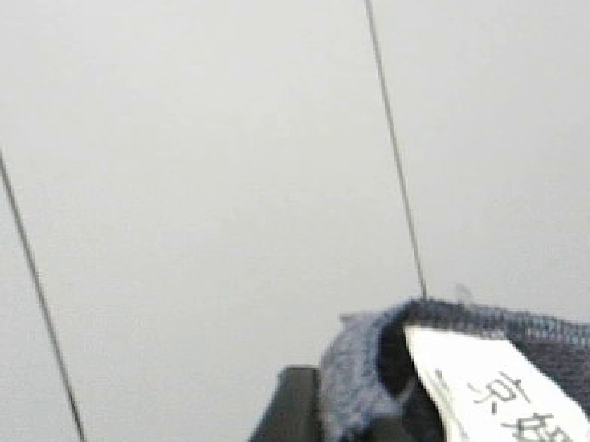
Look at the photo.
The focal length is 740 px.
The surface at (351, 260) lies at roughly 842 mm from the camera.
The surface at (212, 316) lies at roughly 809 mm from the camera.
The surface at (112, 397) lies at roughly 790 mm from the camera.
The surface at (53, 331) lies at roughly 767 mm from the camera.
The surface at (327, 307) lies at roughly 842 mm from the camera.
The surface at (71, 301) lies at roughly 767 mm from the camera.
